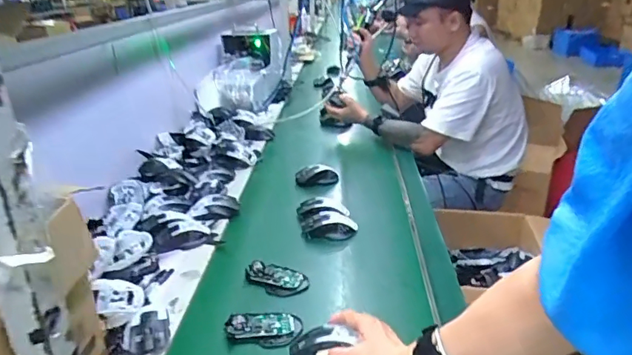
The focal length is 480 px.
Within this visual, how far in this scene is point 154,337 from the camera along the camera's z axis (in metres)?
0.692

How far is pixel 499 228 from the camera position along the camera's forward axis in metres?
1.295

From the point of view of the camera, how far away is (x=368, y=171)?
4.280ft

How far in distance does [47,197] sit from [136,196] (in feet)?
1.816

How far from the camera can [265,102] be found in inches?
71.64

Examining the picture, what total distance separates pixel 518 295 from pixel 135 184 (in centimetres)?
95.0

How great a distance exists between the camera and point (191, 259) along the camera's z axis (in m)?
0.921

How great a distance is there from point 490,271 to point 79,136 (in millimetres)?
1221

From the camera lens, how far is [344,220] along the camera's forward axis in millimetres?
993

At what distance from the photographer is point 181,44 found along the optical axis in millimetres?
1646

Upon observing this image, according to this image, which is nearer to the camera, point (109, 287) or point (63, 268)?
point (63, 268)

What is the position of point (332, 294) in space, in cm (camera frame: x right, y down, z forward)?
(2.8, 19.9, 80.7)

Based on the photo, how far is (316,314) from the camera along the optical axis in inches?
30.13

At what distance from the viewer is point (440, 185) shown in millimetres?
1497

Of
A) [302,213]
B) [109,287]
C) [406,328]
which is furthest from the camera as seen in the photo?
[302,213]

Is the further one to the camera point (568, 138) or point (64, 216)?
point (568, 138)

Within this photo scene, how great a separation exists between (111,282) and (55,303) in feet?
0.971

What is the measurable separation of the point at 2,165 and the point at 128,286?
40.3cm

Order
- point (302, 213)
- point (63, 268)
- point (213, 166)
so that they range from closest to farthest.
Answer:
point (63, 268) → point (302, 213) → point (213, 166)

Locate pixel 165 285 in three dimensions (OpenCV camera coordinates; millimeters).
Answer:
(-267, 191, 843)

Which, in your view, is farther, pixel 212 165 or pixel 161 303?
pixel 212 165

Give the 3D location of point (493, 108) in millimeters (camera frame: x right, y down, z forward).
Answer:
(513, -201, 1376)

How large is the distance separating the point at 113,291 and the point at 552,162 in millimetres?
2053
